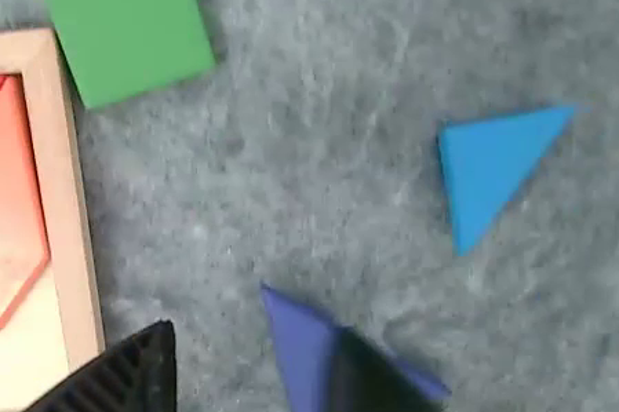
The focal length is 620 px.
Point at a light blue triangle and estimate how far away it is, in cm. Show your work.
Position in the image: (492, 163)
Edges: (445, 125), (521, 185)
Apparent span = √((521 − 445)² + (185 − 125)²) = 97 px
Physical span ≈ 2.7 cm
Distance = focal length × physical span ÷ apparent span = 620 × 2.7 ÷ 97 = 17.3 cm
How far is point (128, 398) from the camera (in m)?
0.105
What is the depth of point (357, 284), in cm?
18.4
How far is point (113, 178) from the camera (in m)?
0.175
